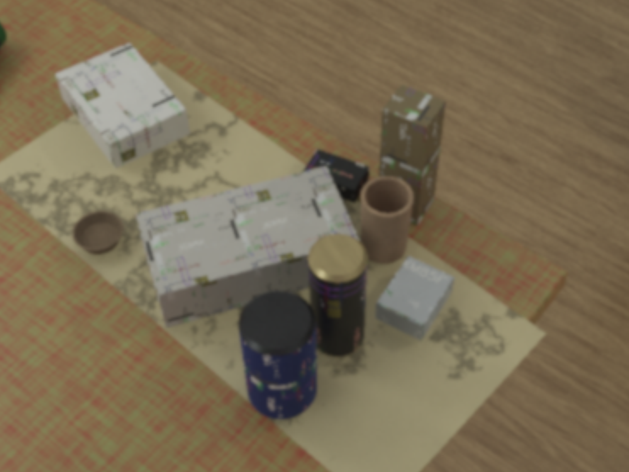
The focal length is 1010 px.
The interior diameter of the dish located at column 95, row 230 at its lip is 0.048 meters.
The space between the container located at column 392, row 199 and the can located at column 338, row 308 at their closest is 0.069 meters.
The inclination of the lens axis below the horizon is 52°.
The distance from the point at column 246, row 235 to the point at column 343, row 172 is 0.154 meters.
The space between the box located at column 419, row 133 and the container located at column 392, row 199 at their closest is 0.015 meters.
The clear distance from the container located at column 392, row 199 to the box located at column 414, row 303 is 0.016 meters.
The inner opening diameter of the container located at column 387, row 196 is 0.045 meters.
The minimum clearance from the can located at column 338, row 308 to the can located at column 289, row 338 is 0.020 meters.
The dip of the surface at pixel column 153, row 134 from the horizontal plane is 89°.
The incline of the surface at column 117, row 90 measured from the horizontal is 0°.
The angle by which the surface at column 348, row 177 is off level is 1°.
